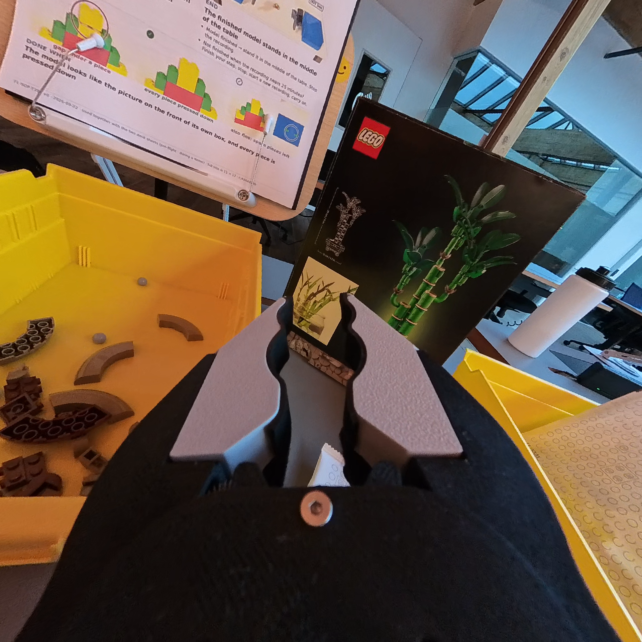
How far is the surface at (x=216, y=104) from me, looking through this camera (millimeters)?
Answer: The camera is 289 millimeters from the surface at (x=216, y=104).
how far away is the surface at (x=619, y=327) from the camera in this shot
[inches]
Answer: I'd say 129.2 inches.
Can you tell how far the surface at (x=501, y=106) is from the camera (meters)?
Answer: Approximately 3.631 meters.
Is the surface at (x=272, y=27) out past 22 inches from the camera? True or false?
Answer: false
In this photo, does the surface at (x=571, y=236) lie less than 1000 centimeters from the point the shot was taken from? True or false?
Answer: true
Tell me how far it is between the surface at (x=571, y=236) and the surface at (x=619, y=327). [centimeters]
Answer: I get 217.7 centimeters.
